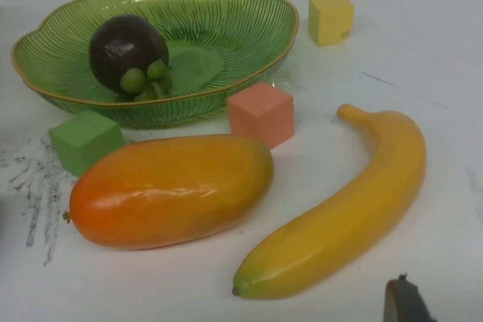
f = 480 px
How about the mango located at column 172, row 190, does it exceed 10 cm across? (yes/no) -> no
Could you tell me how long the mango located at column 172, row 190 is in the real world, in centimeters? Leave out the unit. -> 11.6
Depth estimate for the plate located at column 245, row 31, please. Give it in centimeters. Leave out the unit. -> 47.7
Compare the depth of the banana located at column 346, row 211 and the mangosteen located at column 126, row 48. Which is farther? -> mangosteen
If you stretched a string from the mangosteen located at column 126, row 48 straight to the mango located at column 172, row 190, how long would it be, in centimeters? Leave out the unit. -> 16.6
